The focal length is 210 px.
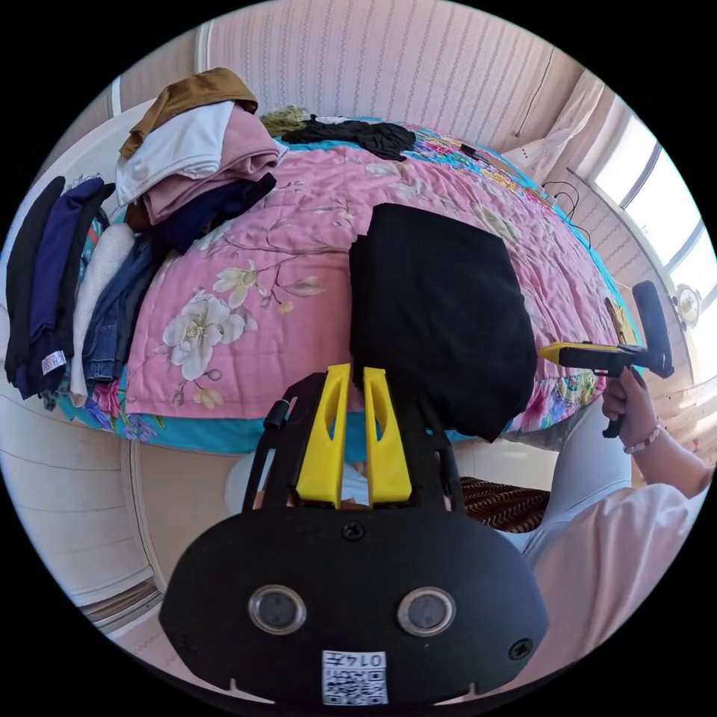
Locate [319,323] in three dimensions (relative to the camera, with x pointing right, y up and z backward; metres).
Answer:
(-0.053, 0.055, -0.263)

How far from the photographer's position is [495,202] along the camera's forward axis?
476 mm

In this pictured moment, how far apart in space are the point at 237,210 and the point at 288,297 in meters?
0.273

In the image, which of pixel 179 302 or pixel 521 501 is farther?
pixel 521 501

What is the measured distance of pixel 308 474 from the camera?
2.56 inches

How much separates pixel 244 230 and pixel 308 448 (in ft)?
1.352

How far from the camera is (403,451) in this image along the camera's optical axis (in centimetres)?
7.3

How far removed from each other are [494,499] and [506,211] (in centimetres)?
85.8

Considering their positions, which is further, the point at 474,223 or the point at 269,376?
the point at 474,223

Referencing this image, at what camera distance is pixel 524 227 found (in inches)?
18.02

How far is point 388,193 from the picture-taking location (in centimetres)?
39.7

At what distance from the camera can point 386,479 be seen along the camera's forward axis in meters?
0.064

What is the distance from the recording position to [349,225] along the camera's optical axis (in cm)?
31.8

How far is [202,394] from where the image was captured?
0.224 m

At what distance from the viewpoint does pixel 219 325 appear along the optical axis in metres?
0.239

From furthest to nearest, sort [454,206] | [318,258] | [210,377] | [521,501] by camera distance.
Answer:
1. [454,206]
2. [521,501]
3. [318,258]
4. [210,377]

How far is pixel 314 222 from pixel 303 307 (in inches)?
7.16

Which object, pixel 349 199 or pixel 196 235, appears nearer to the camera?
pixel 196 235

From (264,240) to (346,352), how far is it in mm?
239

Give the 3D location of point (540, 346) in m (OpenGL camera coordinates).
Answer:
(0.317, 0.035, -0.290)

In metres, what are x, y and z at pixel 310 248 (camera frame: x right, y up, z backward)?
(-0.078, 0.183, -0.292)

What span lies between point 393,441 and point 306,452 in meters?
0.033

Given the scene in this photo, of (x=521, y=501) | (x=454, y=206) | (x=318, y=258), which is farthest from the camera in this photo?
(x=454, y=206)
